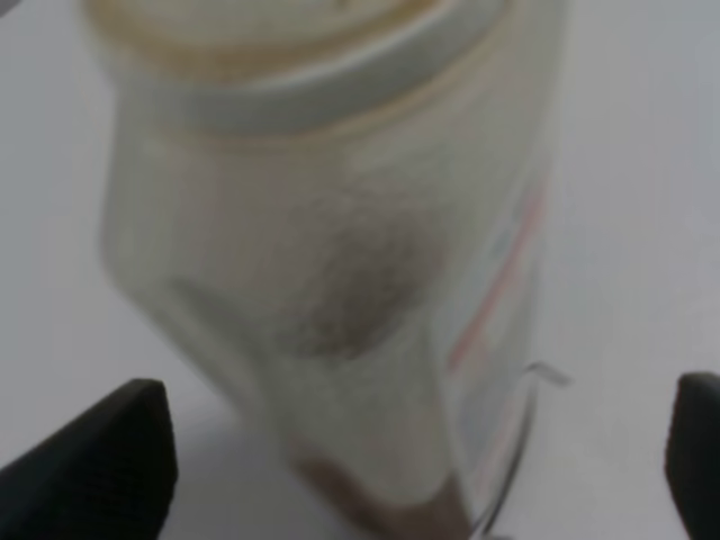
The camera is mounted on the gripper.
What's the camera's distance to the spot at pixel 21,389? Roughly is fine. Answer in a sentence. The camera is 170 mm from the spot at pixel 21,389.
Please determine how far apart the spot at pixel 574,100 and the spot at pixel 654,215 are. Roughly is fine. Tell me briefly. Looks like 47 mm.
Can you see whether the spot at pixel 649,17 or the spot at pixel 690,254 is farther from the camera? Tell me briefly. Looks like the spot at pixel 649,17.
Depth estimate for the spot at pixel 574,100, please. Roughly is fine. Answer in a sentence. The camera is 204 mm from the spot at pixel 574,100.
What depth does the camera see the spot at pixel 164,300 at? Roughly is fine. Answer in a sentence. I'd estimate 180 mm.
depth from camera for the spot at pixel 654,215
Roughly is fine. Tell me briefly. 176 mm, roughly.
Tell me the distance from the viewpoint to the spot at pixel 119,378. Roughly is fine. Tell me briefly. Somewhere near 168 mm.
